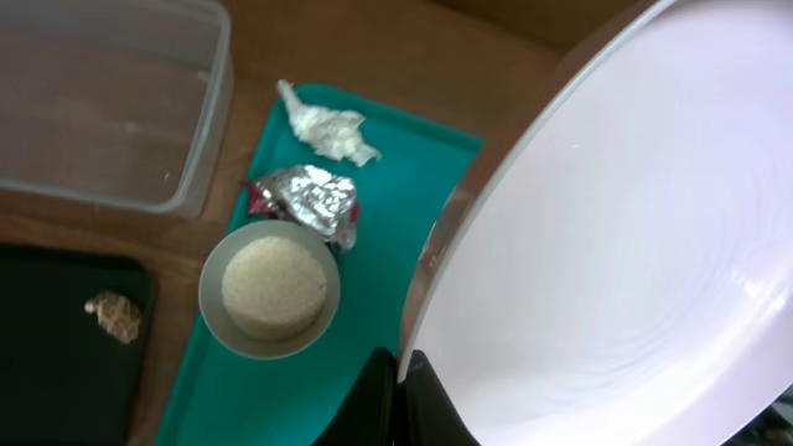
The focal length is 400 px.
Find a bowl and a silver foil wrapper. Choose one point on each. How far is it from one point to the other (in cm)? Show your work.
Bowl: pixel (260, 348), depth ≈ 36.0 cm
Silver foil wrapper: pixel (304, 196), depth ≈ 38.6 cm
Gap across the image ≈ 14.2 cm
Depth gap = 38.6 − 36.0 = 2.6 cm
Total distance = √(gap across the image² + depth gap²) = √(14.2² + 2.6²) = 14.4 cm
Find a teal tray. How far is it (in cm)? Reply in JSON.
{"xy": [245, 402], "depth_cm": 37.4}
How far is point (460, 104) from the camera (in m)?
0.480
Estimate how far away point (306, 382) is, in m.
0.388
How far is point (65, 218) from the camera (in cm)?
37.0
